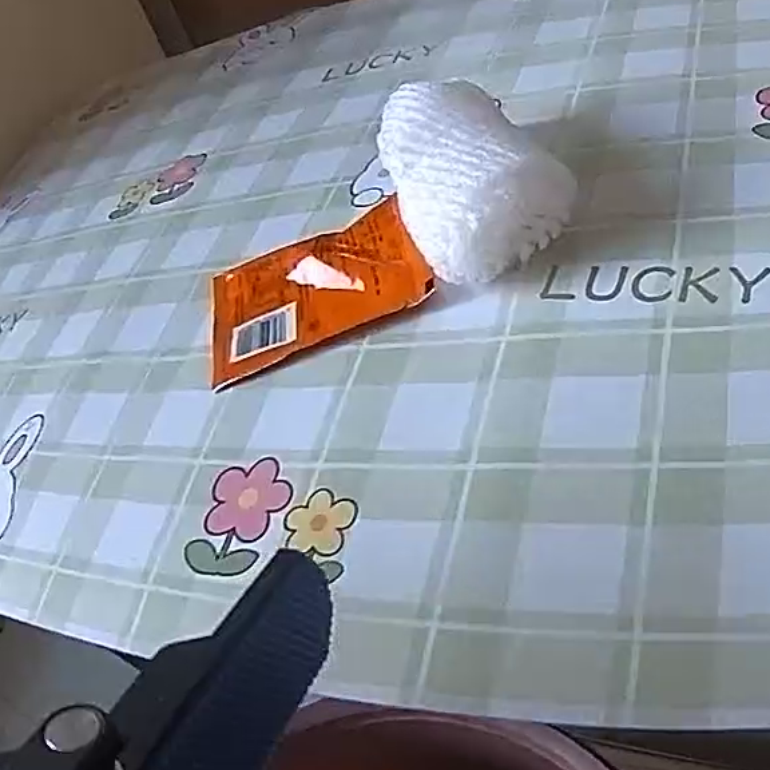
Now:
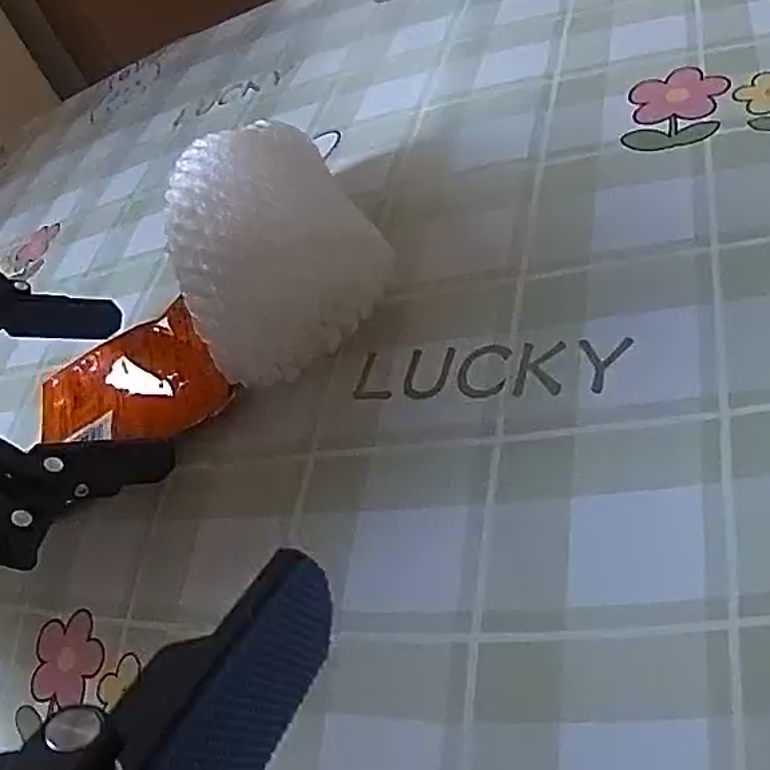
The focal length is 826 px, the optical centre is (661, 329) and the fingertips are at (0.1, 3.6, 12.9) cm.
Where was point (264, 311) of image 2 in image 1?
[474, 225]
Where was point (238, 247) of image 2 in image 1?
[455, 174]
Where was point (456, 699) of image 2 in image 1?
[638, 509]
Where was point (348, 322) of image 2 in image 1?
[539, 241]
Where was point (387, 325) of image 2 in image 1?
[566, 247]
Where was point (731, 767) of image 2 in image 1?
out of view
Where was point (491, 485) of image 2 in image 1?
[664, 362]
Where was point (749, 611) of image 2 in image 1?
out of view
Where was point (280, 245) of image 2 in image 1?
[494, 175]
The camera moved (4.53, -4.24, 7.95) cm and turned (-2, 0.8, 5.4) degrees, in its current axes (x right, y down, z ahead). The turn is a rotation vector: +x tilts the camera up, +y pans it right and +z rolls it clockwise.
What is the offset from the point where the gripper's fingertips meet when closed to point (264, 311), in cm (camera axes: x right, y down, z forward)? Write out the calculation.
Match in image 1: (474, 225)
Lens distortion: too large to triangulate
Depth ≈ 24.8 cm
Right of the camera ≈ -13.0 cm
Down from the camera ≈ -0.6 cm
From the fingertips = (right, down, depth) − fingertips = (-13.0, -0.6, 24.8) − (0.1, 3.6, 12.9) = (-13.1, -4.2, 11.9) cm
Is that point where the fingertips would close? no
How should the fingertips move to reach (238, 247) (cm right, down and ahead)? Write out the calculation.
Match in image 1: (455, 174)
Lens distortion: too large to triangulate
Depth ≈ 24.9 cm
Right of the camera ≈ -14.1 cm
Down from the camera ≈ -2.7 cm
From the fingertips = (right, down, depth) − fingertips = (-14.1, -2.7, 24.9) − (0.1, 3.6, 12.9) = (-14.2, -6.3, 12.0) cm
Is that point where the fingertips would close? no
